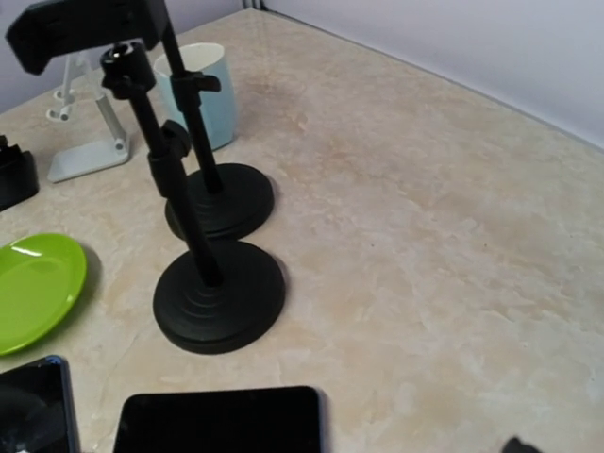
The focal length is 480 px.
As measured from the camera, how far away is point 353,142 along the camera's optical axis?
549 millimetres

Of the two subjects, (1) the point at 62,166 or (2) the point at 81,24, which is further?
(1) the point at 62,166

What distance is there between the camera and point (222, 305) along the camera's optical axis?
378 millimetres

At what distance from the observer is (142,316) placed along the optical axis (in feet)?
1.322

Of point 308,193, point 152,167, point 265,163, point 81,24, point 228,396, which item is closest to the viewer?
point 81,24

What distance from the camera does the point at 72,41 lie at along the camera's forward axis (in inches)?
8.24

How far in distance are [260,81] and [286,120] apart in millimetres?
126

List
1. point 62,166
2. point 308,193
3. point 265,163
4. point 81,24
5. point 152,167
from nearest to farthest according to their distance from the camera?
point 81,24 → point 152,167 → point 308,193 → point 265,163 → point 62,166

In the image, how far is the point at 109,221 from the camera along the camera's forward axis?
0.502 m

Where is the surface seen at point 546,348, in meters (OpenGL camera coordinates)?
(0.188, -0.092, -0.332)

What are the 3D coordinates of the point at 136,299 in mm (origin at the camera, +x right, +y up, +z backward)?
(-145, -65, -418)

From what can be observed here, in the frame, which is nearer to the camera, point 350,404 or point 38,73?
point 38,73

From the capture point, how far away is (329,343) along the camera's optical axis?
1.194ft

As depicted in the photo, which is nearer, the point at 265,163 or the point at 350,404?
the point at 350,404

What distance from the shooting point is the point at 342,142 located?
1.809 ft

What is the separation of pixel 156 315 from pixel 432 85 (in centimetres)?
46.8

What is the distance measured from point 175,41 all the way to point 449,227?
11.46 inches

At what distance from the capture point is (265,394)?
33.1 centimetres

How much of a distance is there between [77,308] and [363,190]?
0.987ft

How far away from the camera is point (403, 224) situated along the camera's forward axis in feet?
1.462

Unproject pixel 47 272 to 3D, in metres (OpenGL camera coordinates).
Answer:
(-0.249, -0.045, -0.447)

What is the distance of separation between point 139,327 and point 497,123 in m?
0.457

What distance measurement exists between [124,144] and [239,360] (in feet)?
1.129
